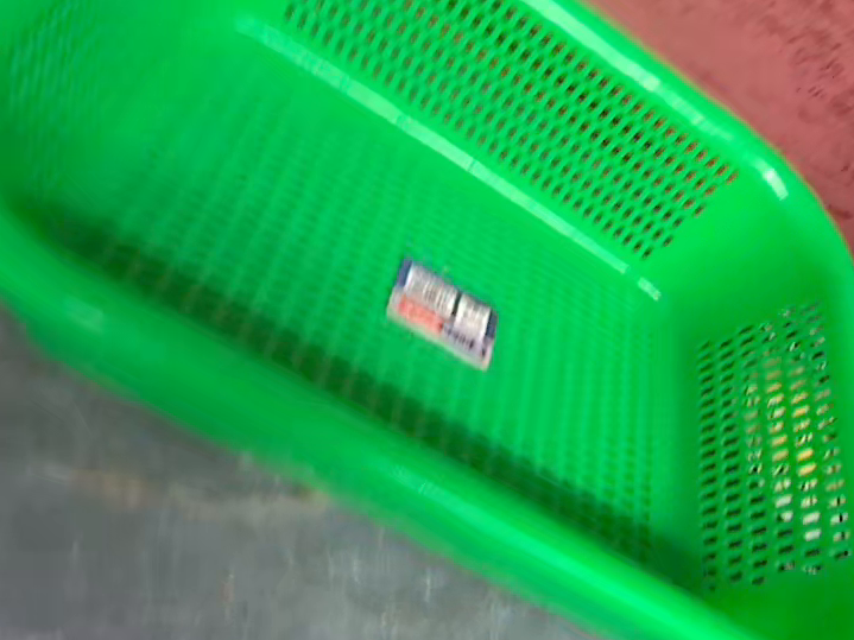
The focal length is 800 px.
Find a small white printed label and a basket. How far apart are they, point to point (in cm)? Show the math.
Small white printed label: pixel (432, 308), depth: about 38.3 cm
Basket: pixel (314, 173), depth: about 38.5 cm
Difference across the image: about 8.3 cm
Depth difference = 38.5 - 38.3 = 0.2 cm
Distance = sqrt(difference across the image^2 + depth difference^2) = sqrt(8.3^2 + 0.2^2) = 8.3 cm
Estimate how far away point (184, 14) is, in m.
0.376
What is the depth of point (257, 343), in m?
0.325
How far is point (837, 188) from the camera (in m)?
0.556
